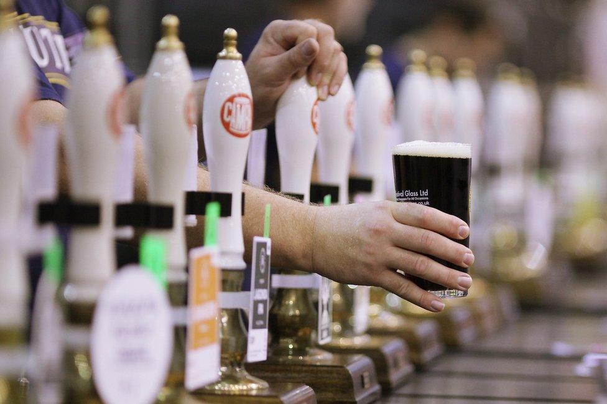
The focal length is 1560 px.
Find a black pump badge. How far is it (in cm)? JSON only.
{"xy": [259, 300], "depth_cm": 165.0}
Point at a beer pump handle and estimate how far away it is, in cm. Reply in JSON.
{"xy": [228, 142], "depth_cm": 161.3}
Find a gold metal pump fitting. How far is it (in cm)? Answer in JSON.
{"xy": [97, 27], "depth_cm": 135.4}
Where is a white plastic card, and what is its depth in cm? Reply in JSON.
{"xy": [203, 319], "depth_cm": 144.6}
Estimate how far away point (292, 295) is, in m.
1.850
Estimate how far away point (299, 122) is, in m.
1.832
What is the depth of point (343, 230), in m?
1.696
